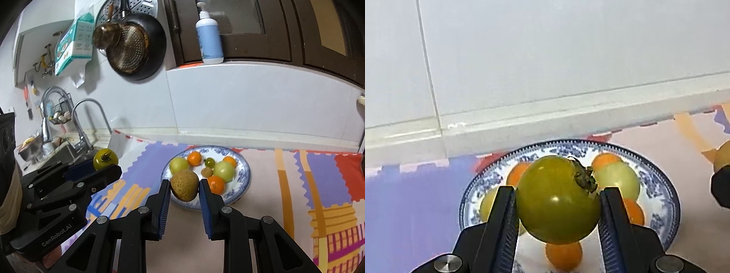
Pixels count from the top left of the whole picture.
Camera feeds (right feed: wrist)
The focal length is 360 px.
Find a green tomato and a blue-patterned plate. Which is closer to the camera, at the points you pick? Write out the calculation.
Green tomato: pixel (555, 198), depth: about 10.5 cm
Blue-patterned plate: pixel (664, 184), depth: about 36.3 cm
Compare the depths: 10.5 < 36.3
Answer: green tomato
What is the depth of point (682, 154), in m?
0.427
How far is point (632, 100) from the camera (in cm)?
46.8
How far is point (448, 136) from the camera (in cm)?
41.4
